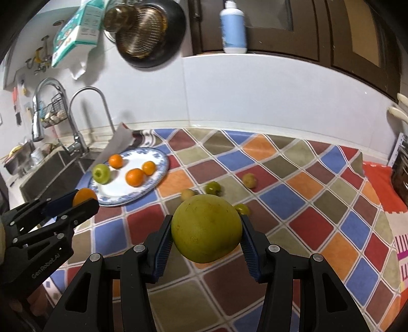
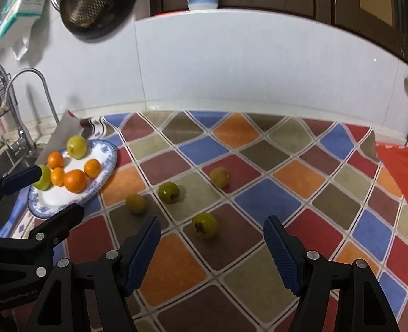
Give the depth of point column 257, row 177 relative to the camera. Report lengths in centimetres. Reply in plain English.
Maybe 26.3 cm.
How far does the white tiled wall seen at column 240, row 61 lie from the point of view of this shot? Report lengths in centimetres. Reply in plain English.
Maybe 29.5 cm.
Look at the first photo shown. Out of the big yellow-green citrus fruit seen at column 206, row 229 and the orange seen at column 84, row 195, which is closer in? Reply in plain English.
The nearer one is the big yellow-green citrus fruit.
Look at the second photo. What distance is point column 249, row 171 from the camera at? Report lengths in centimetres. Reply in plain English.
Looks like 27.3 cm.
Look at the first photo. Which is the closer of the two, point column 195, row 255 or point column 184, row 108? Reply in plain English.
Point column 195, row 255 is nearer.
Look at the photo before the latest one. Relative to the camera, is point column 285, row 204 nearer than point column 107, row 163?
yes
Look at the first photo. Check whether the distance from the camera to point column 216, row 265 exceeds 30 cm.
no
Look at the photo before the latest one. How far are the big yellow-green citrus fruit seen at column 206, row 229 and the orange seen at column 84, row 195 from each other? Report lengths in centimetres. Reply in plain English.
They're about 14.2 cm apart.
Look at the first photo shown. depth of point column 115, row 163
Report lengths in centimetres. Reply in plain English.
Point column 115, row 163 sits about 35.6 cm away.
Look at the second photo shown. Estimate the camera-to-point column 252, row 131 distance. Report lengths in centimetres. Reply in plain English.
That's 33.7 cm.
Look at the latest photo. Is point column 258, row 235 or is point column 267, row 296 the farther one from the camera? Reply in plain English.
Point column 258, row 235 is the more distant one.
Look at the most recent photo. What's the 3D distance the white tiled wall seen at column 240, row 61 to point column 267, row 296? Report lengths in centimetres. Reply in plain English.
Around 35.5 cm.
